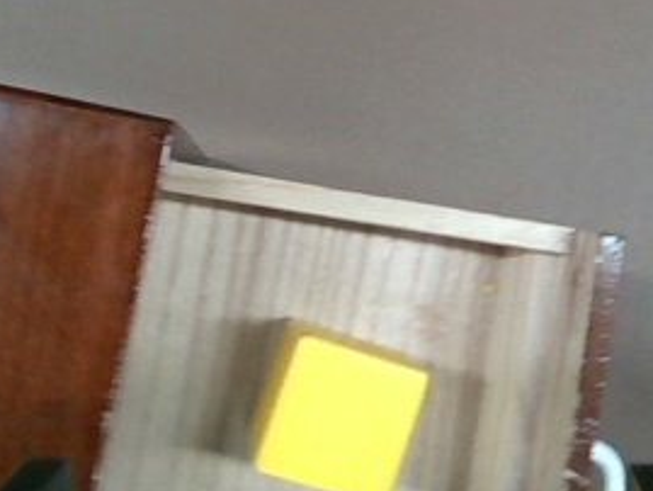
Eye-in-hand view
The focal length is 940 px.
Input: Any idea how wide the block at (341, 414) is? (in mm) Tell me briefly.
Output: About 53 mm.
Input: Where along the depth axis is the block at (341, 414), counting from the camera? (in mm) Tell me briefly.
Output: Maybe 327 mm.
